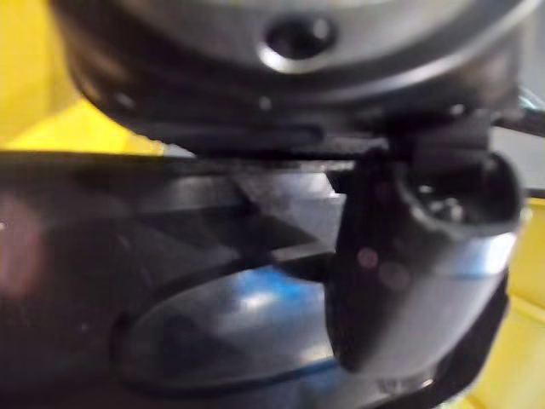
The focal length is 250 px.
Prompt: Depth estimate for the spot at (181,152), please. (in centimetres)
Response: ~8.1 centimetres

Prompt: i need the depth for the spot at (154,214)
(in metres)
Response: ~0.098 metres

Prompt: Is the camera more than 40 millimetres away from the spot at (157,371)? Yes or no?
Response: yes

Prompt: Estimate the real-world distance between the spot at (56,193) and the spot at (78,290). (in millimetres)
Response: ~37 millimetres

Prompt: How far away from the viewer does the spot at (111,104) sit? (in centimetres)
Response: ~6.2 centimetres

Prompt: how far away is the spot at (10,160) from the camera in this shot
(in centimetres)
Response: ~8.6 centimetres

